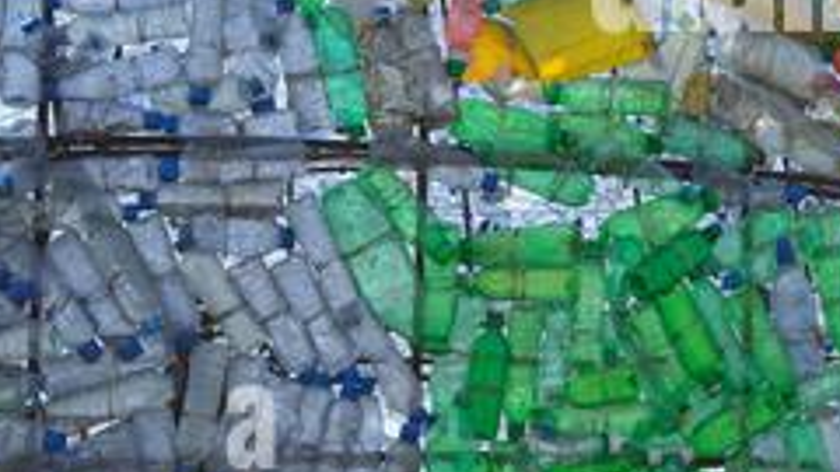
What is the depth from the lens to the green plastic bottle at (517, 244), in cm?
1115.6
